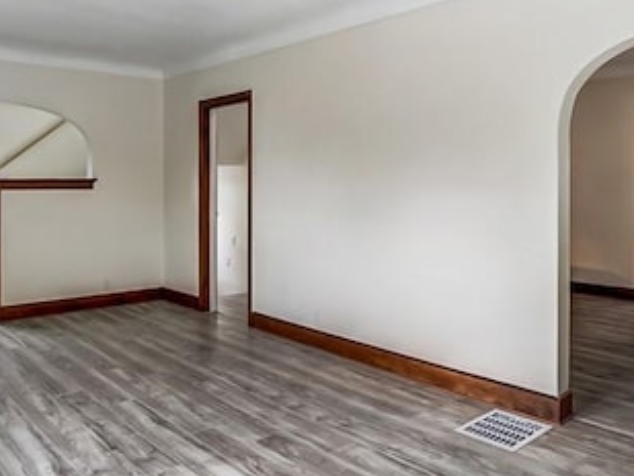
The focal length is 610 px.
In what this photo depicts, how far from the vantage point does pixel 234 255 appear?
7.09m

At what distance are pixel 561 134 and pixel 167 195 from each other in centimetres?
472

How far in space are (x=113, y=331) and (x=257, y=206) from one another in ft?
5.47

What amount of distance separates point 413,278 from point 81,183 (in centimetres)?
389

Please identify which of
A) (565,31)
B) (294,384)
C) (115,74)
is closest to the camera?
(565,31)

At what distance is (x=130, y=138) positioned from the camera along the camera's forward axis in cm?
663

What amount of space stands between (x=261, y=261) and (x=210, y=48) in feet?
6.75

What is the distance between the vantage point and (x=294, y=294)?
17.0ft

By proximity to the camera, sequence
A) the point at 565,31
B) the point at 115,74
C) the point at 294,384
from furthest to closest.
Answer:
the point at 115,74 → the point at 294,384 → the point at 565,31

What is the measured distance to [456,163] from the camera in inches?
148

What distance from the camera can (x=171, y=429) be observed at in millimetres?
3388

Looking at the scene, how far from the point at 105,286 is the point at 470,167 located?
4.45 m

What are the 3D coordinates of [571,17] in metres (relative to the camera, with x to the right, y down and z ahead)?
(1.37, -1.19, 3.12)

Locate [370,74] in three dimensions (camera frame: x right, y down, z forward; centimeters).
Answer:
(39, -119, 430)

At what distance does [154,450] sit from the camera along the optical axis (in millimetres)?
3142

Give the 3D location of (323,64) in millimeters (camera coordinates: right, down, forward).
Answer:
(52, -1379, 4696)

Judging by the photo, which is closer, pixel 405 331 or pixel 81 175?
pixel 405 331

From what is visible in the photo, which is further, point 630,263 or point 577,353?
point 630,263

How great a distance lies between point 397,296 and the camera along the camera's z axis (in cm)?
426

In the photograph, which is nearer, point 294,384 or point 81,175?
point 294,384

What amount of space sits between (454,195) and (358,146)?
0.96 m

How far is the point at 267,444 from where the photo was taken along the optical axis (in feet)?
10.4

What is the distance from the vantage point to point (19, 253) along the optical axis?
608 cm
